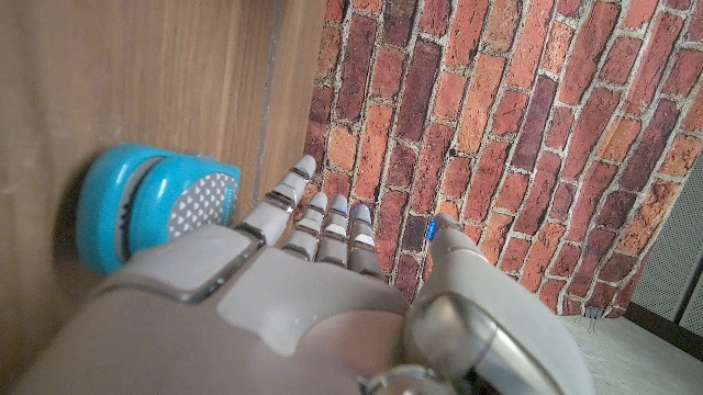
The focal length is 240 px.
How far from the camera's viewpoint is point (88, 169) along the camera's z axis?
9.3cm

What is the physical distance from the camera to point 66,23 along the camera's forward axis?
7.8cm

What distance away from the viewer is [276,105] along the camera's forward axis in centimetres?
29.3

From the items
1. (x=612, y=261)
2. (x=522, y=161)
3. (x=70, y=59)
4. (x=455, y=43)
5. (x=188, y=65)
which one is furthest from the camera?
(x=612, y=261)

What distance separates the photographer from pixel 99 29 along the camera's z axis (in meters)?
0.09

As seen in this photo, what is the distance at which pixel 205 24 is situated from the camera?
143 millimetres

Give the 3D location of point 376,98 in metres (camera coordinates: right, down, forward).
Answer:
(0.043, -0.214, 0.524)

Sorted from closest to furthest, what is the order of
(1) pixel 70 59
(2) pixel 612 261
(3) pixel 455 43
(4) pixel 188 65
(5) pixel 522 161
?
(1) pixel 70 59 < (4) pixel 188 65 < (3) pixel 455 43 < (5) pixel 522 161 < (2) pixel 612 261

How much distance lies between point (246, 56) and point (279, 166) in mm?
168

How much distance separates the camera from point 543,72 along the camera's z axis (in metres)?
0.53

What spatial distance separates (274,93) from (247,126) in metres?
0.07

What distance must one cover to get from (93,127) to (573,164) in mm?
789

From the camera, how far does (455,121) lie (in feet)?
1.78

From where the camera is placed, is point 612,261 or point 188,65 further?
point 612,261

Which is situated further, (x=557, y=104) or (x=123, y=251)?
(x=557, y=104)

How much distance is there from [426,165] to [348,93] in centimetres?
22.8

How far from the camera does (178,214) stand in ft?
0.33

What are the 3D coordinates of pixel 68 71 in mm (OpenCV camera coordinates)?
(-95, -41, 81)

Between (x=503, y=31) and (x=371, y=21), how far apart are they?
0.885ft

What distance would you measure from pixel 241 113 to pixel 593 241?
2.774 feet

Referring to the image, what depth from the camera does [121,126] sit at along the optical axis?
10.3 centimetres

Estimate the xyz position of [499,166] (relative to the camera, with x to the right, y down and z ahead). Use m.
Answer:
(0.334, -0.085, 0.569)
